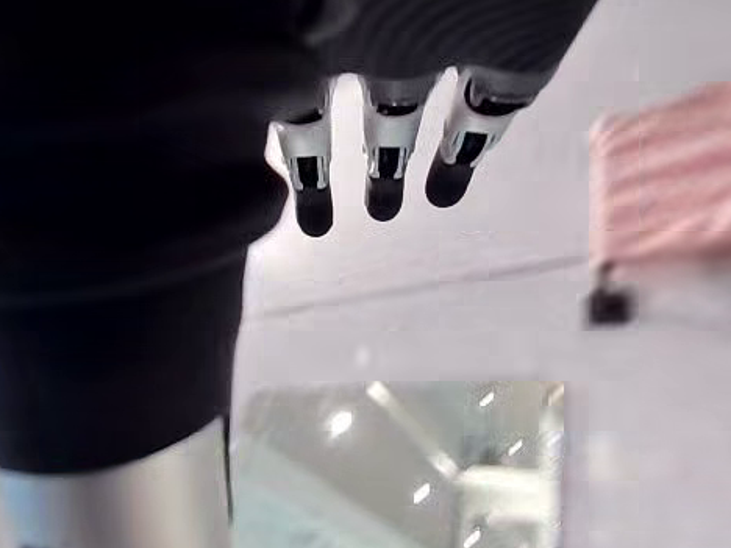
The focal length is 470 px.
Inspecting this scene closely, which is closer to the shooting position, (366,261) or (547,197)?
(547,197)

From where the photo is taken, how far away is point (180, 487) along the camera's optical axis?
4.15 inches

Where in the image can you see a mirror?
(416, 508)

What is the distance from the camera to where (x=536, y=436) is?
672 millimetres

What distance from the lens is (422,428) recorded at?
0.755 metres

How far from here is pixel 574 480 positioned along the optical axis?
0.619 meters

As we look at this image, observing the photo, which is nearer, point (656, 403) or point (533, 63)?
point (533, 63)

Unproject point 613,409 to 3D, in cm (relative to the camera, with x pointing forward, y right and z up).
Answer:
(64.5, 32.7, -18.3)

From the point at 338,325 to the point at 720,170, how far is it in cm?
63.1

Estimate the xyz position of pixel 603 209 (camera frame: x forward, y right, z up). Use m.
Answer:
(0.765, 0.357, 0.093)

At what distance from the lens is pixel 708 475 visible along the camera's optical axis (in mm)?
557

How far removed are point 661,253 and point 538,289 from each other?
6.58 inches

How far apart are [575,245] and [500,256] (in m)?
0.115

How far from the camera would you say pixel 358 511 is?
2.408 feet

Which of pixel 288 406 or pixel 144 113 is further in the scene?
pixel 288 406

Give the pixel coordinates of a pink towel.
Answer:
(728, 166)

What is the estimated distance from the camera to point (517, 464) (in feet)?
2.174

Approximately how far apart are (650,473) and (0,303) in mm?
696

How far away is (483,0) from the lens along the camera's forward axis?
0.098 meters
